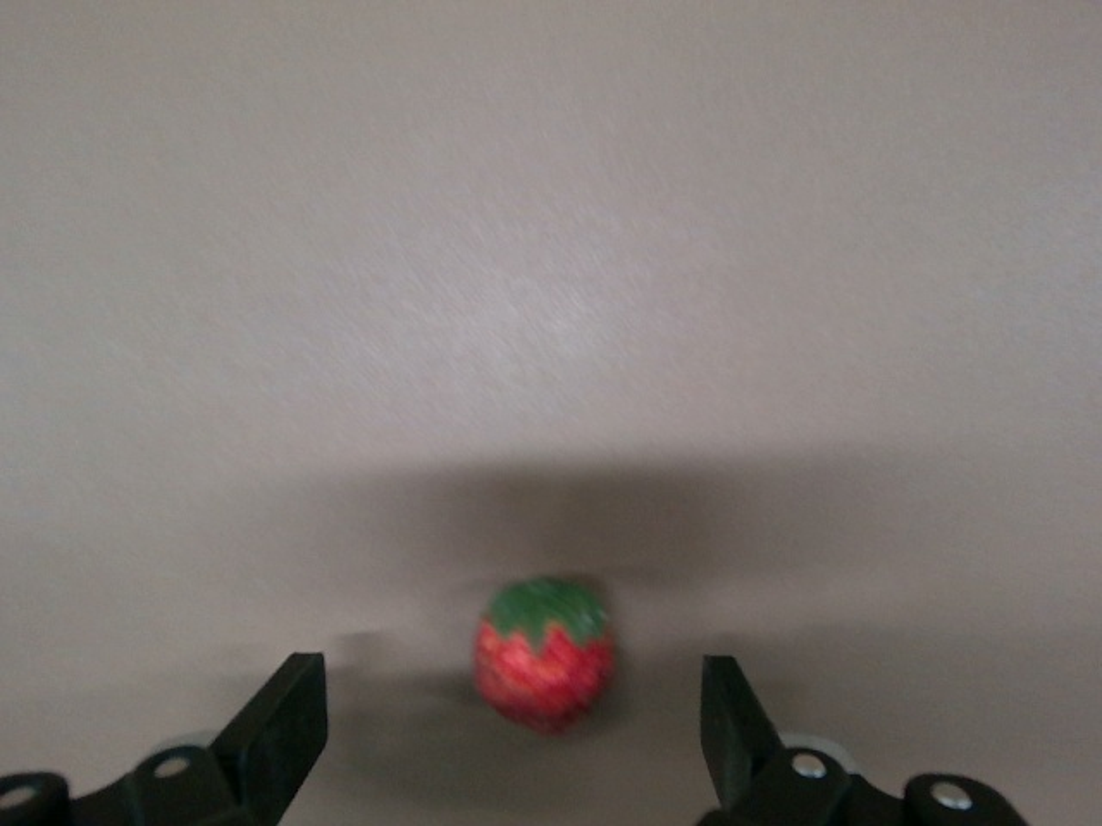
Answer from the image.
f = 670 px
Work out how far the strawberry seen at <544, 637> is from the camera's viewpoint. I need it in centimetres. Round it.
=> Its depth is about 15cm.
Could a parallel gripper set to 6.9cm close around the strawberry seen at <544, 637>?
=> Yes
